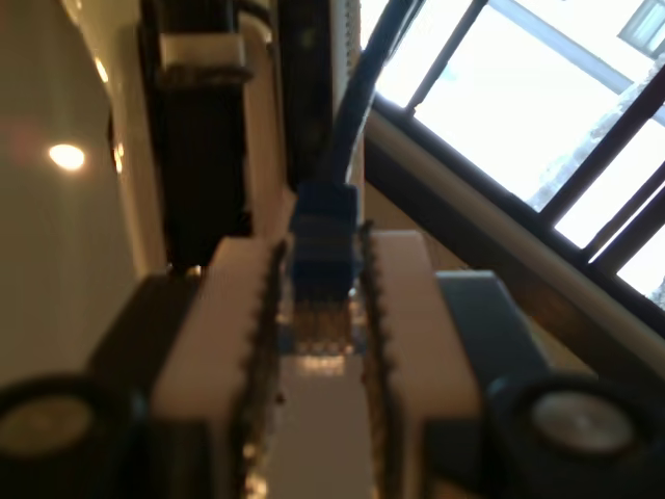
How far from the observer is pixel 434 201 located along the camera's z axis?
2913 mm

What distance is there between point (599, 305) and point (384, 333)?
293.2 centimetres

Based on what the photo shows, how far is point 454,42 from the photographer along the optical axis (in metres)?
2.882

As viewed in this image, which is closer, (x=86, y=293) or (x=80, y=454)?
(x=80, y=454)

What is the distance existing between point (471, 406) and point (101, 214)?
2.636m

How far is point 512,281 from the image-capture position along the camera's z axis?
113.00 inches

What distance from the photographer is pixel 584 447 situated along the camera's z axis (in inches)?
2.53

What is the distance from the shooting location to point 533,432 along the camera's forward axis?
0.218ft

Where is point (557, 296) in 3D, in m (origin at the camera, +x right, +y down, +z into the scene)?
(1.005, 0.190, 2.811)

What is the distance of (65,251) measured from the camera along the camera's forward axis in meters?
2.472

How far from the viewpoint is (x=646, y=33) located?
2.707m

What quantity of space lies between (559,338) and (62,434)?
2993 mm

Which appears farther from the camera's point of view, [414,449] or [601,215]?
[601,215]

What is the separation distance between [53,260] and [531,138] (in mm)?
2086

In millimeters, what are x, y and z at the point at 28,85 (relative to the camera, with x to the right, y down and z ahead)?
(-1207, -672, 2556)

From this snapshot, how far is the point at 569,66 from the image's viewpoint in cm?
275.2

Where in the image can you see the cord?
(353, 113)
